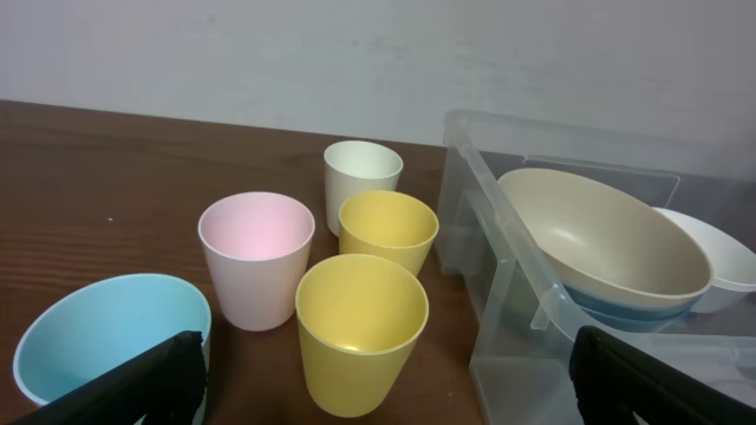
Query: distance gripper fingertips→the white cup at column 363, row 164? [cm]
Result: About 30.7 centimeters.
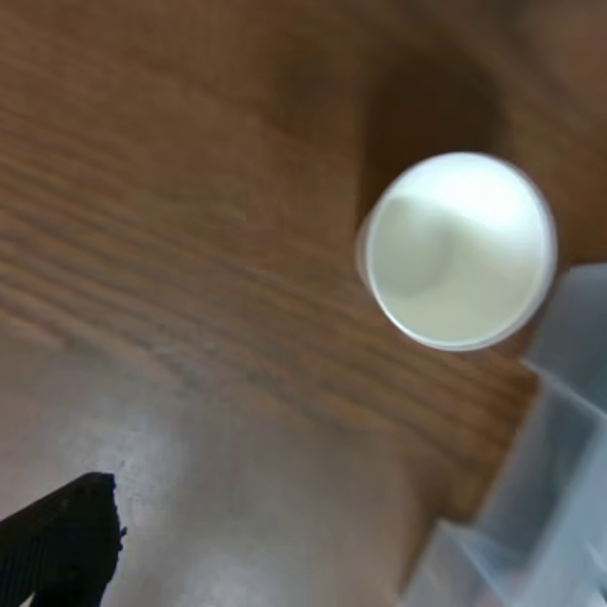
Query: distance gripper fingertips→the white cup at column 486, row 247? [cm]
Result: About 17.2 centimeters.
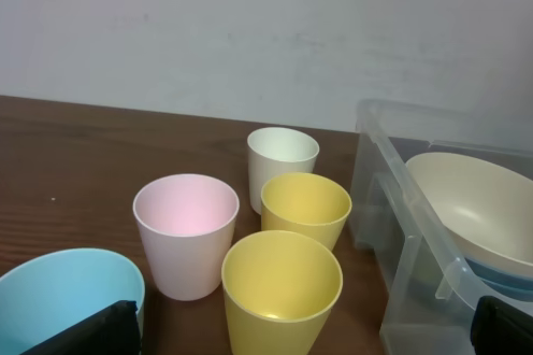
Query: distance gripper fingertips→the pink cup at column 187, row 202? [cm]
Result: About 22.2 centimeters.
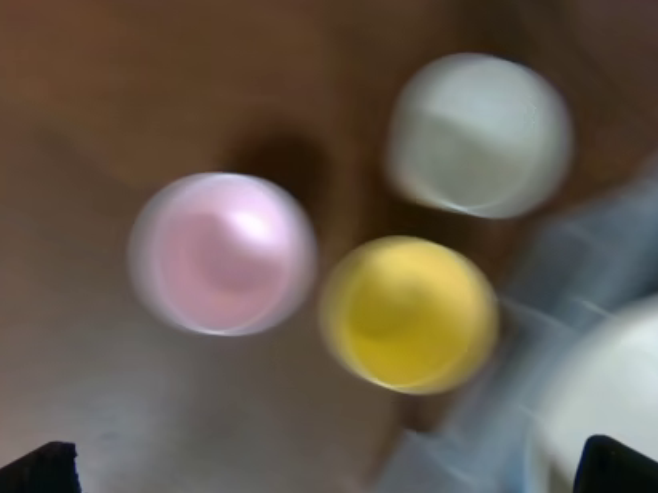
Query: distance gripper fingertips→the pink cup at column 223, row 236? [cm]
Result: About 18.6 centimeters.
